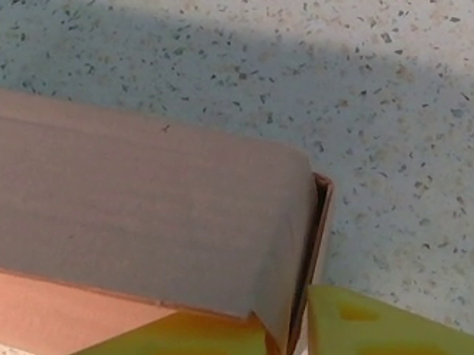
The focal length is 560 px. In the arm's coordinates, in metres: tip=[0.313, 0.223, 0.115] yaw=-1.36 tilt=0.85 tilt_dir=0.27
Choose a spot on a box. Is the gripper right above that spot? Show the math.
Box: pixel (43, 226)
Spot straight below the gripper: (291, 312)
Offset right in the image ≈ -0.038 m
Offset up in the image ≈ 0.012 m
Image right, in the arm's axes = (cos(yaw), sin(yaw)) = (cos(-1.36), sin(-1.36)) = (0.209, -0.978)
Image up, in the arm's axes = (-sin(yaw), cos(yaw)) = (0.978, 0.209)
Move = offset right · image right + offset up · image up = -0.038 · (0.209, -0.978) + 0.012 · (0.978, 0.209) = (0.004, 0.040) m
Target = tip + move = (0.313, 0.223) + (0.004, 0.040) = (0.317, 0.263) m
Distance to move = √(0.004² + 0.040²) = 0.040 m
Lined up (within 0.02 m)? 0.040 ≥ 0.02, so no
